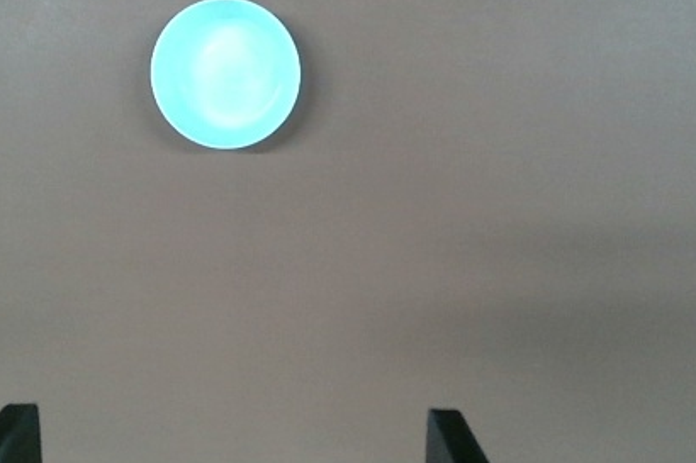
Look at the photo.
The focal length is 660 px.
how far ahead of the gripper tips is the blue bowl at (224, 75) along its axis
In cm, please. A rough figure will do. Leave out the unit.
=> 41
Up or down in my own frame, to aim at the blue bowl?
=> up
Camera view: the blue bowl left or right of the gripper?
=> left
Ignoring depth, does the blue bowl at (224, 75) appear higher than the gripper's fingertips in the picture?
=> yes
